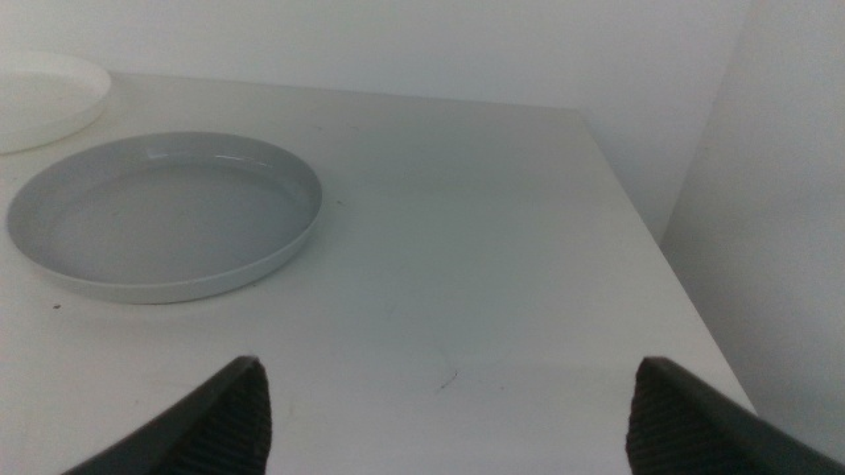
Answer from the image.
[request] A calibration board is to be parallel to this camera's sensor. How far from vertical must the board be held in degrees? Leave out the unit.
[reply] 35
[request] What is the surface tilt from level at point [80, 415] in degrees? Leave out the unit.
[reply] 0
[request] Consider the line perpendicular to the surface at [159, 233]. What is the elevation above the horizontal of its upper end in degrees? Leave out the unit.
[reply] 88
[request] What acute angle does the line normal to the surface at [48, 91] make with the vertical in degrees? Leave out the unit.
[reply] 1
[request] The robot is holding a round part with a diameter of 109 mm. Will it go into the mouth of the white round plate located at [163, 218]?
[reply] Yes
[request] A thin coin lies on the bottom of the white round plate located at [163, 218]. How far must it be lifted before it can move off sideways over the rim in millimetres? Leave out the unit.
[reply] 16
